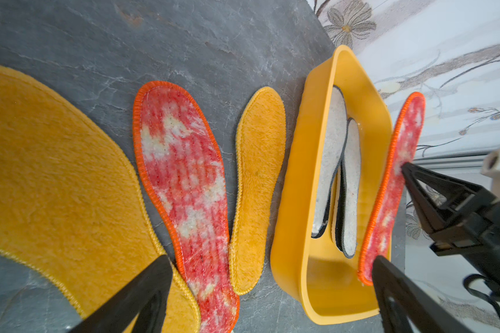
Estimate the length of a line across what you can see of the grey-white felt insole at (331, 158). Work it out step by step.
Real size ~ 23.6 cm
Edge pixels: (321, 229), (341, 93)
Size in the image = sqrt((341 - 321)**2 + (229 - 93)**2) = 137 px
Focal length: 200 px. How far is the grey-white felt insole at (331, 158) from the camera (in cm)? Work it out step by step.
Distance = focal length * real size / size in the image = 200 * 23.6 / 137 = 34.5 cm
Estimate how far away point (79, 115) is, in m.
0.139
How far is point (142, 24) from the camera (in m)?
0.175
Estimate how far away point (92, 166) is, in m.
0.139
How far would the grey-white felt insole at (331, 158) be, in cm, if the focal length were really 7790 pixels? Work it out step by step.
Distance = focal length * real size / size in the image = 7790 * 23.6 / 137 = 1341.9 cm
